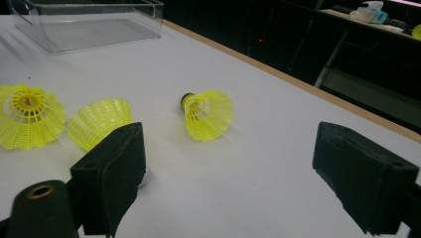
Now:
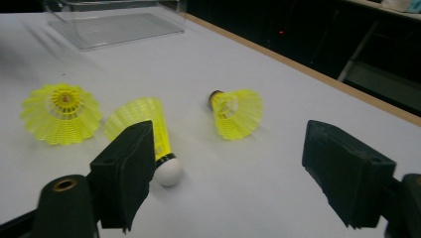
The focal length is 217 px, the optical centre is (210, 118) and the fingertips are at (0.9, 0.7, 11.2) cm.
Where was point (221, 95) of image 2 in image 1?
[192, 97]
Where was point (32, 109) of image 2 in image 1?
out of view
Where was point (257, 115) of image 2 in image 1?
[228, 116]
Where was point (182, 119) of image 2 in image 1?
[152, 121]
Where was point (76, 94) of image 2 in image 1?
[40, 97]
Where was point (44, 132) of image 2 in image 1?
[1, 136]
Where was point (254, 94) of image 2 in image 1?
[224, 95]
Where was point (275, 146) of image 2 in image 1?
[247, 146]
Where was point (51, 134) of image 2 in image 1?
[9, 138]
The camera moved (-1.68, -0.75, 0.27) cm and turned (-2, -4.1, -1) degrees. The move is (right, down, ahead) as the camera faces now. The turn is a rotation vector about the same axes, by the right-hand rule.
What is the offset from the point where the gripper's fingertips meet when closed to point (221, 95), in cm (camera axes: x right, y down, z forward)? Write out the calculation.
Same point in image 1: (192, 97)
Lens distortion: small
Without the rotation = (192, 97) rotated by (2, 4.1, 1) degrees = (208, 89)
Parallax in x = 208 - 221 = -13 px
Pixels from centre = 208 - 210 = -2 px
Depth = (focal length · move right - pixels from centre · move ahead) / parallax = (217 · (-1.68) - (-2) · 0.27) / (-13) = (-364.56 - (-0.54)) / (-13) = -364.02 / (-13) = 28.0 cm
Right of the camera = (x - centre x) · depth / focal length = (221 - 210) · 28.0 / 217 = 1.4 cm
Down from the camera = (y - centre y) · depth / focal length = (95 - 118) · 28.0 / 217 = -3.0 cm
Offset = (right, down, depth) - fingertips = (1.4, -3.0, 28.0) - (0.9, 0.7, 11.2) = (0.5, -3.7, 16.8) cm
Between the fingers? no
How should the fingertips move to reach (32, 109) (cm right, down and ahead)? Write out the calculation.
Same point in image 1: out of view, so can't triangulate
Depth by eye ≈ 19.9 cm
Right of the camera ≈ -16.5 cm
Down from the camera ≈ -0.9 cm
Offset = (right, down, depth) - fingertips = (-16.5, -0.9, 19.9) - (0.9, 0.7, 11.2) = (-17.4, -1.6, 8.7) cm
Between the fingers? no
